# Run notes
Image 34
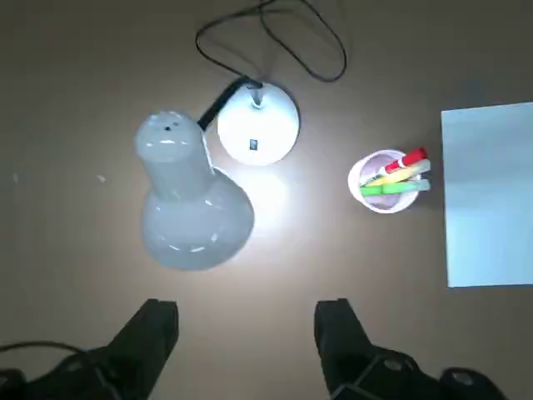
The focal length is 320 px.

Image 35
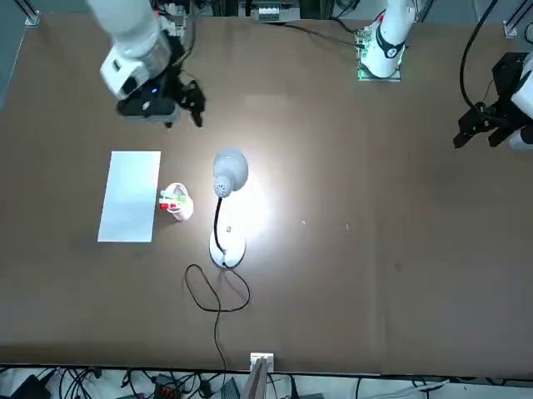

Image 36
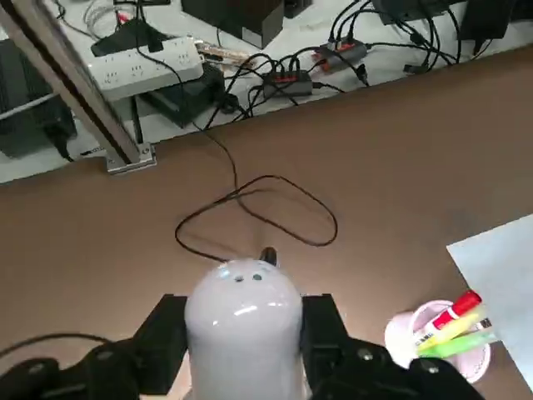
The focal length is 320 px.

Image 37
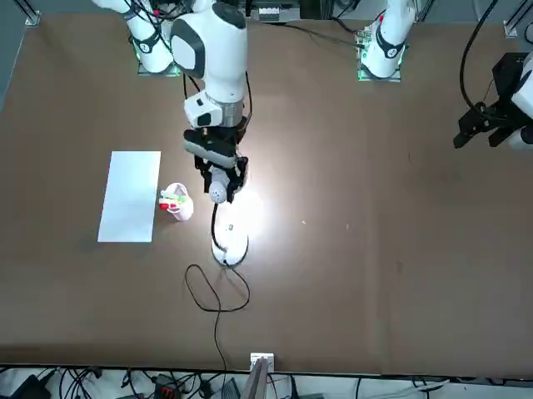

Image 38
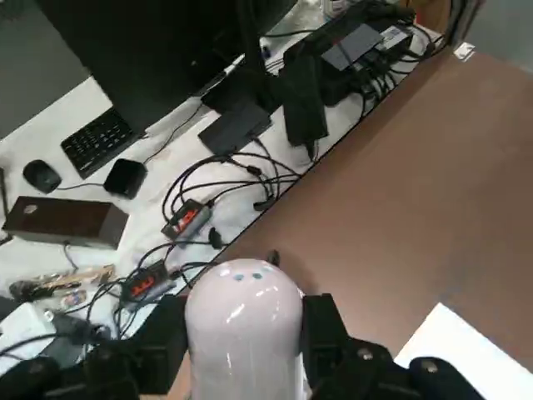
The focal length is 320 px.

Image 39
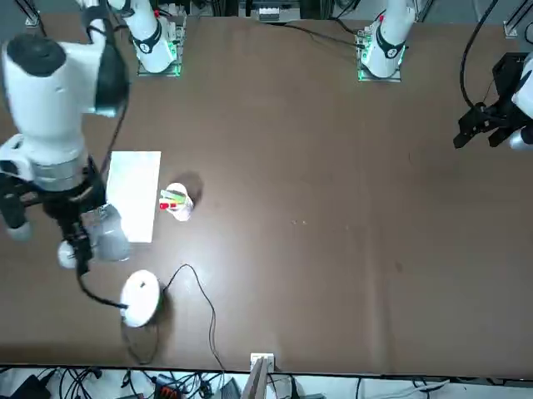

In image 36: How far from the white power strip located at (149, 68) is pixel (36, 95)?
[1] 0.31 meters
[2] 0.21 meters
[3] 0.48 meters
[2] 0.21 meters
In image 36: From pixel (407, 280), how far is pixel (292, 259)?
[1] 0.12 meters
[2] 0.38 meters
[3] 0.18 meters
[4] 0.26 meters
[3] 0.18 meters
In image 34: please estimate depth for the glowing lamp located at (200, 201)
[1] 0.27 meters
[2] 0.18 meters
[1] 0.27 meters
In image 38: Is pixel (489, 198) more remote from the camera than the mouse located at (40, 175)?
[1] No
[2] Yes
[1] No
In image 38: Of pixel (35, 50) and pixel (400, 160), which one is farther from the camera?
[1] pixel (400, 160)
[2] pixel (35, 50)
[2] pixel (35, 50)
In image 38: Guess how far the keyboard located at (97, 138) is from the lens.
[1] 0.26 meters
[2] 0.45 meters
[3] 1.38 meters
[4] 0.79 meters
[4] 0.79 meters
